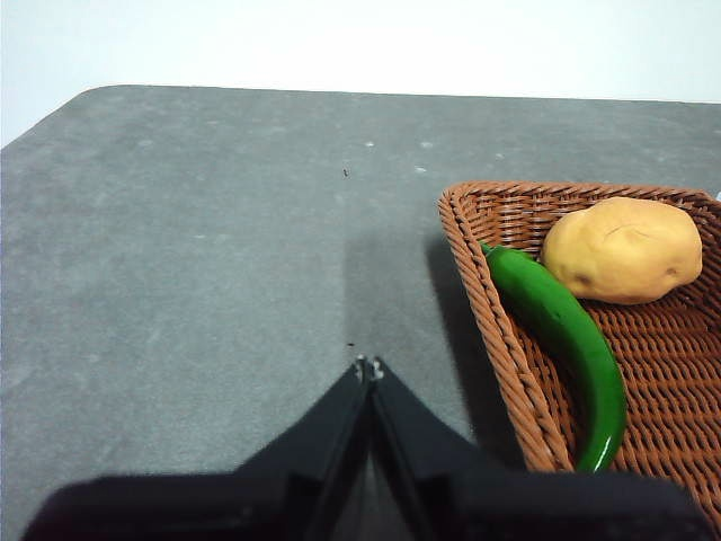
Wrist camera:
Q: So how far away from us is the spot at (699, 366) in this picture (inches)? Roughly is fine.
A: approx. 11 in
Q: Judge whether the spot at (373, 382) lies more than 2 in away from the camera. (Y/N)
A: Y
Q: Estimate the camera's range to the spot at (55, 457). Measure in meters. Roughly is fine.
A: approx. 0.23 m
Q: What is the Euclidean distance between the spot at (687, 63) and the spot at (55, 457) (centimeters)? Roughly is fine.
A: approx. 88 cm
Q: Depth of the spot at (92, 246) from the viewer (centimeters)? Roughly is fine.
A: approx. 37 cm
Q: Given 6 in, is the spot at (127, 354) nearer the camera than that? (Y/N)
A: N
